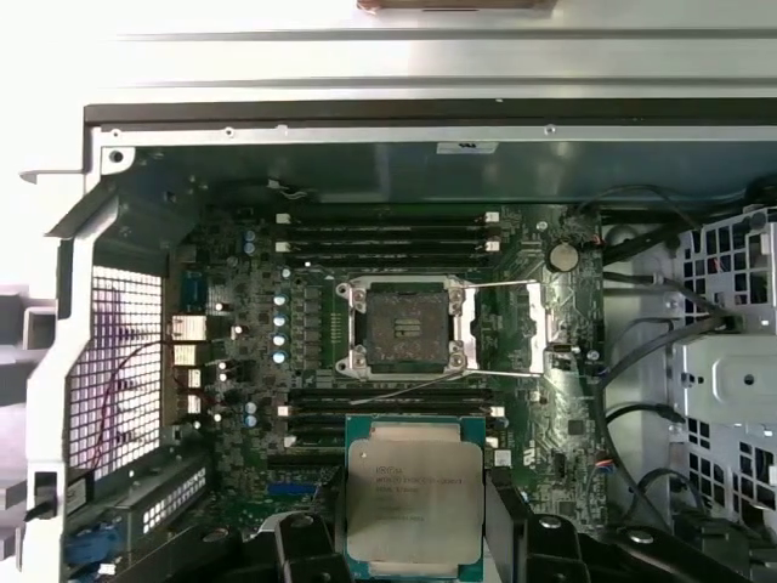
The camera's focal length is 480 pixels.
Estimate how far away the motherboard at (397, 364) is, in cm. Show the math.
Real size ≈ 29.5 cm
Endpoints: (172, 363), (599, 366)
Size in the image = √((599 - 172)² + (366 - 363)²) = 427 px
Distance from the camera = focal length · real size / size in the image = 480 · 29.5 / 427 = 33.2 cm
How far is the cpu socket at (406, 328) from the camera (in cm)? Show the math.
Real size ≈ 8.6 cm
Endpoints: (349, 328), (470, 328)
Size in the image = 470 - 349 = 121 px
Distance from the camera = focal length · real size / size in the image = 480 · 8.6 / 121 = 34.1 cm
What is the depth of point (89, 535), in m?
0.228
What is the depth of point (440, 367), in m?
0.347
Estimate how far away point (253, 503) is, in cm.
34.3
